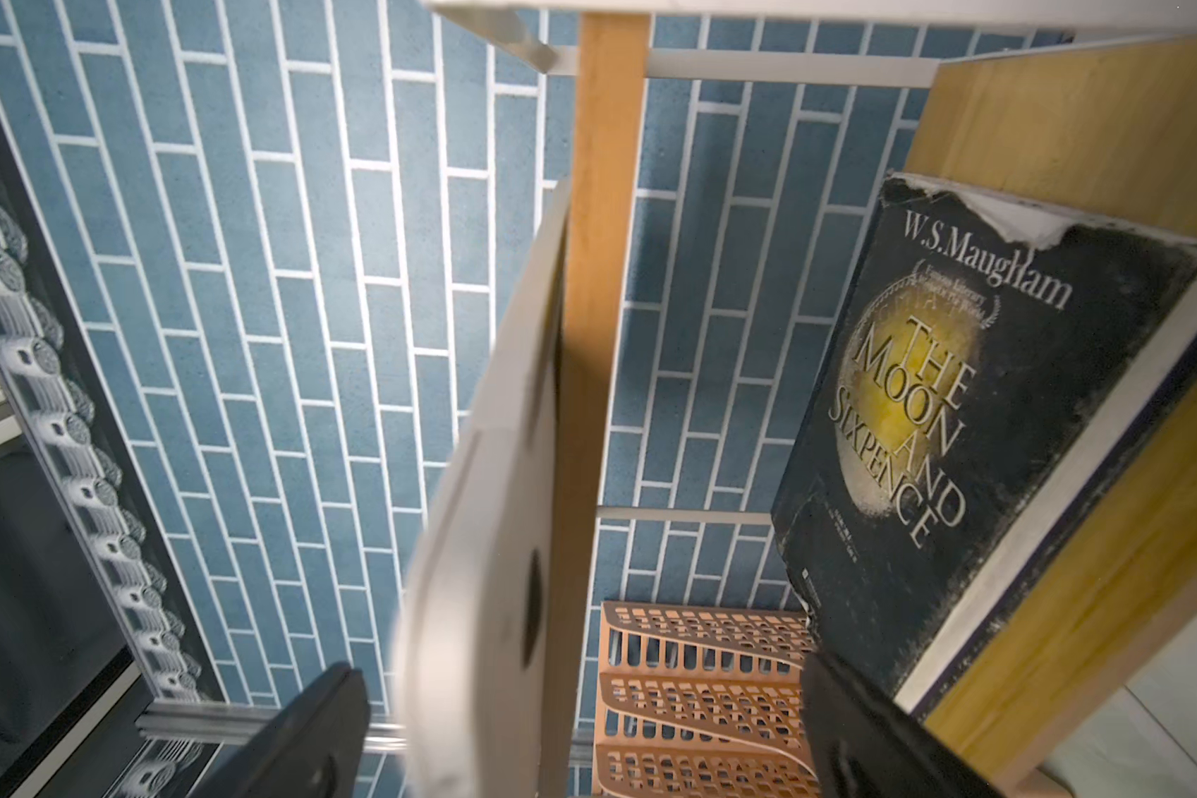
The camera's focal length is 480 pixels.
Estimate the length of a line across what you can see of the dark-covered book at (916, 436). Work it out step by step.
True size ≈ 21.5 cm
Edges: (796, 592), (1090, 214)
Apparent size = √((1090 - 796)² + (592 - 214)²) = 479 px
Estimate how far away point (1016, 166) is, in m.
0.188
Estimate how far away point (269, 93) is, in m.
0.387
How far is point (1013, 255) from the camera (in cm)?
16.5
